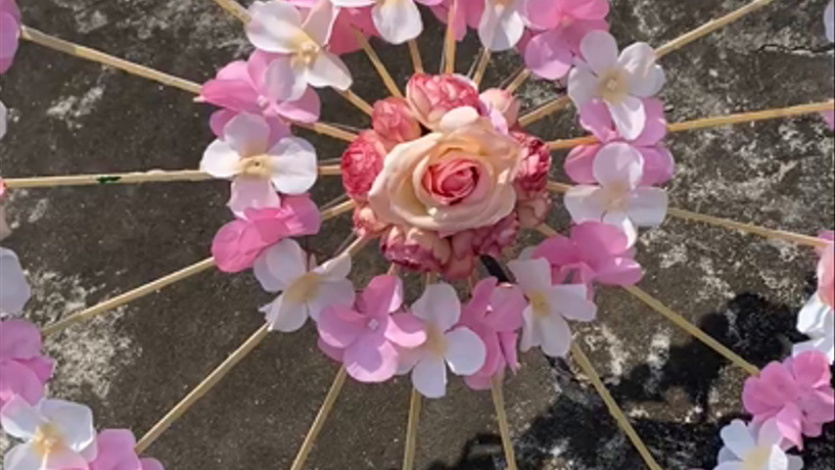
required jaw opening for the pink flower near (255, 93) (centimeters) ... 5.3
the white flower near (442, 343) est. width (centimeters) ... 4.9
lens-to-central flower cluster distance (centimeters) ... 79.4
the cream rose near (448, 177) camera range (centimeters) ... 79.5
